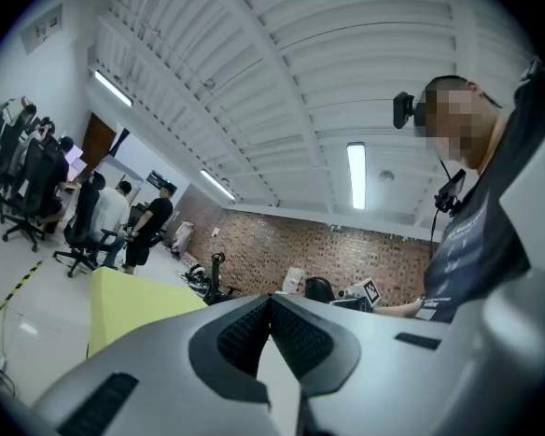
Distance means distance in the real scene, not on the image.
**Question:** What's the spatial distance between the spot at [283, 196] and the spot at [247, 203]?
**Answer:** Approx. 1.38 m

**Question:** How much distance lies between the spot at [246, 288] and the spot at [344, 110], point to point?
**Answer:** Approx. 3.58 m

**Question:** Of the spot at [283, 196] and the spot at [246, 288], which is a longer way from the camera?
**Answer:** The spot at [283, 196]

